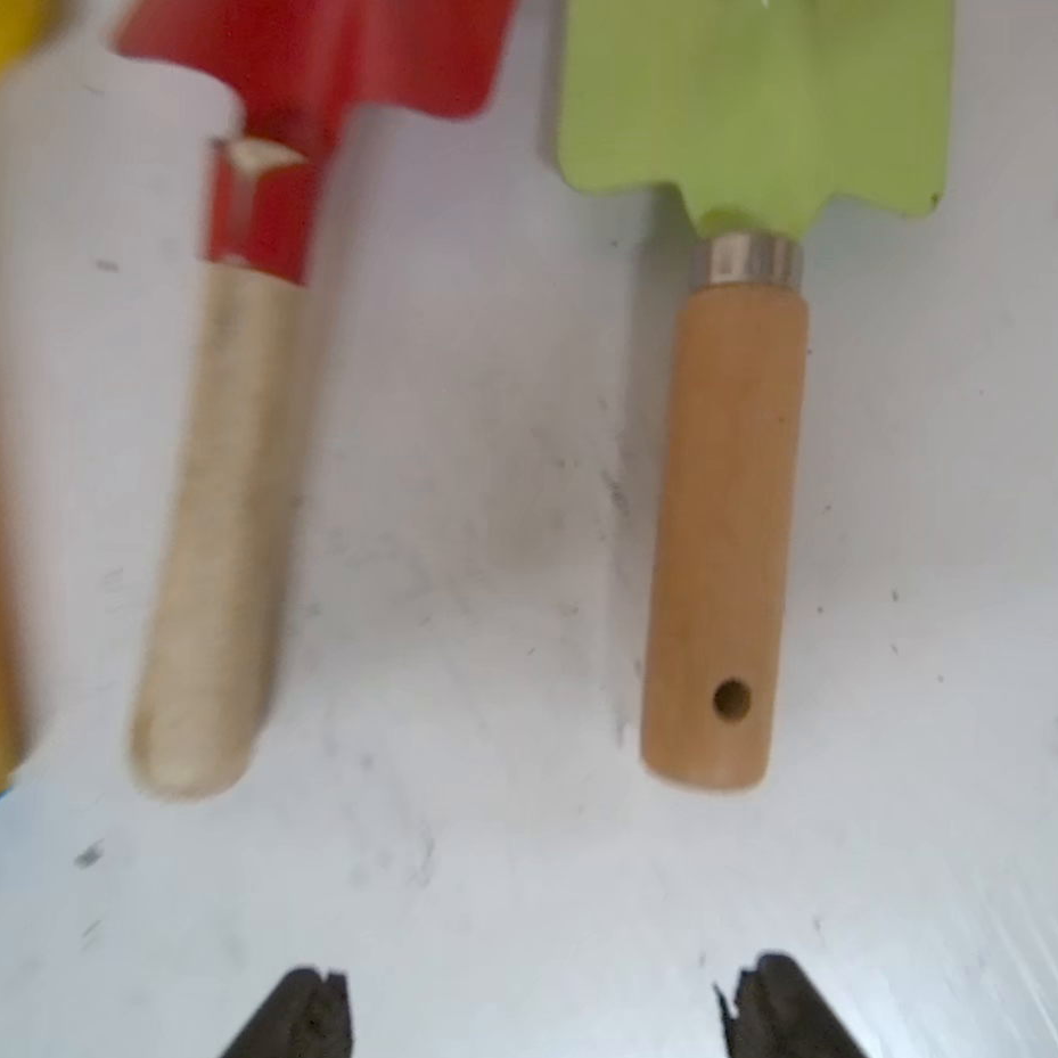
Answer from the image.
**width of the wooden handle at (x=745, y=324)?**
2.2 cm

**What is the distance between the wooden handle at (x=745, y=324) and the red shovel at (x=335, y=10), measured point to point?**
8.7 cm

